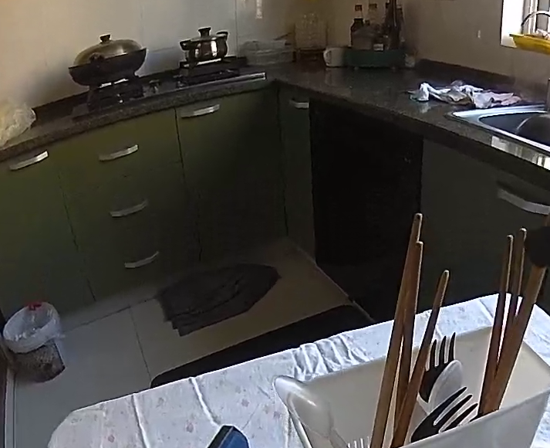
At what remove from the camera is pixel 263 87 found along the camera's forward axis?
70.01 inches

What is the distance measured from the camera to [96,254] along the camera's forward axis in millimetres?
1772

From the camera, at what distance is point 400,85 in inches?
56.94

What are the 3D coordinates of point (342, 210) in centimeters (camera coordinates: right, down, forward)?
(21.7, -4.4, 154.4)

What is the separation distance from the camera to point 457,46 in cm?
159.7

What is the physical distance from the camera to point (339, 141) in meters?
1.43

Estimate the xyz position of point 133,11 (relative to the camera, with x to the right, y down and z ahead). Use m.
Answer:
(-0.693, -0.977, 1.969)

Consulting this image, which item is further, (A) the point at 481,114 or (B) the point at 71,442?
(A) the point at 481,114

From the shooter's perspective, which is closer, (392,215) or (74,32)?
(392,215)

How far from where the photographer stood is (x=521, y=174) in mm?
780

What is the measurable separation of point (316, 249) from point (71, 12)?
154.2cm

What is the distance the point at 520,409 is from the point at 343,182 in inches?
50.94

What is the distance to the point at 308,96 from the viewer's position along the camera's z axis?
1.54 metres

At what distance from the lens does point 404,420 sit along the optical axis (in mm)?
240

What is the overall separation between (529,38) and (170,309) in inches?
64.17

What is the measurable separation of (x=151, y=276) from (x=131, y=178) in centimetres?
43.0

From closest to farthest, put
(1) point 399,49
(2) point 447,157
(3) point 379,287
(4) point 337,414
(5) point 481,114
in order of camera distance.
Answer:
(4) point 337,414
(2) point 447,157
(5) point 481,114
(3) point 379,287
(1) point 399,49

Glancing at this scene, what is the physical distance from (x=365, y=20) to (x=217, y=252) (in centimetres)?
115.1

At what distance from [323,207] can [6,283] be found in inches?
49.46

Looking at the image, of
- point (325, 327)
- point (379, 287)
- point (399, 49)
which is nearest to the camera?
point (379, 287)

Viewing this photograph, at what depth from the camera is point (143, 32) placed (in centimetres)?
202.6

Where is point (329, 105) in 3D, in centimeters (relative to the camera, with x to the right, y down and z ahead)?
(15.3, -36.5, 142.8)

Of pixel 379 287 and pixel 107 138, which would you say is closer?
pixel 379 287
